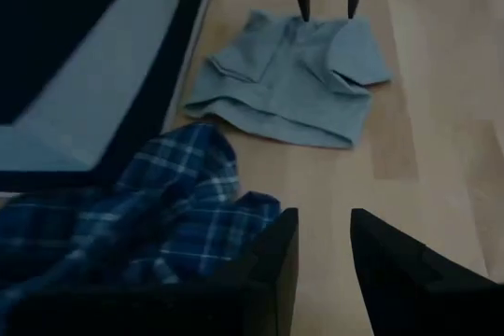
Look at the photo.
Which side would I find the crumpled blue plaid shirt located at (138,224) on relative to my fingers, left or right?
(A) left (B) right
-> (A)
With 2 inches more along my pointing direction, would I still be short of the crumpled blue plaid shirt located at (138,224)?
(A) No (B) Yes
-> (B)
